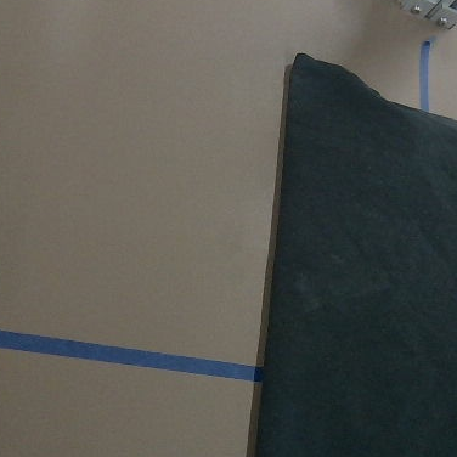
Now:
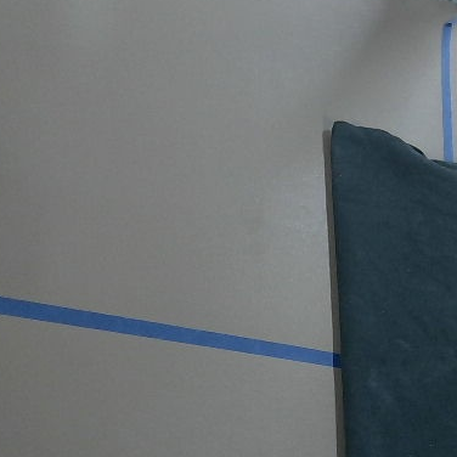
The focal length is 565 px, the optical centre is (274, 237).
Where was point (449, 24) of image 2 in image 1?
[427, 43]
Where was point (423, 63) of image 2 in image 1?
[402, 82]
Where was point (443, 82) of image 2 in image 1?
[421, 100]
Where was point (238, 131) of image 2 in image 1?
[217, 154]
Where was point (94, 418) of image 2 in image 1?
[70, 449]
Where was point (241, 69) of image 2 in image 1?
[219, 91]
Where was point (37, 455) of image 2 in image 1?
out of view
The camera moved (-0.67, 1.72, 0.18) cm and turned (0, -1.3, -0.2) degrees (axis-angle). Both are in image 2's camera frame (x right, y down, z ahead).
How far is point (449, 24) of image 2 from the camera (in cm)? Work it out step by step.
Same point in image 1: (427, 43)
Lens distortion: small
Without the rotation = (427, 43) rotated by (0, 1.3, 0.2) degrees = (442, 42)
Shift in y = 42 - 24 = 18 px
Pixels from centre = 42 - 237 = -195 px
Depth = (focal length * move down - pixels from centre * move ahead) / shift = (565 * 1.72 - (-195) * 0.18) / 18 = (971.8 - (-35.1)) / 18 = 1006.9 / 18 = 55.9 cm
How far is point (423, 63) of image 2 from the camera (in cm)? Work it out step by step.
Same point in image 1: (402, 82)
Lens distortion: small
Without the rotation = (402, 82) rotated by (0, 1.3, 0.2) degrees = (416, 82)
Shift in y = 82 - 63 = 19 px
Pixels from centre = 82 - 237 = -155 px
Depth = (focal length * move down - pixels from centre * move ahead) / shift = (565 * 1.72 - (-155) * 0.18) / 19 = (971.8 - (-27.9)) / 19 = 999.7 / 19 = 52.6 cm
